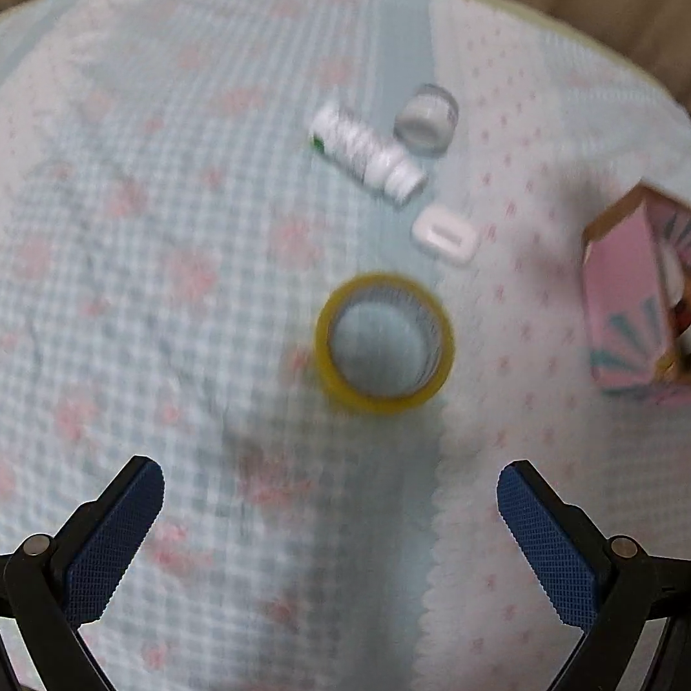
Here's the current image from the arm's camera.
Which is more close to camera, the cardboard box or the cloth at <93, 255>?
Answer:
The cardboard box.
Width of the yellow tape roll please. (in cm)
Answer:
~10.3 cm.
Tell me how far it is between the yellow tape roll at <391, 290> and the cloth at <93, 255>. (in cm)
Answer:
~26.5 cm.
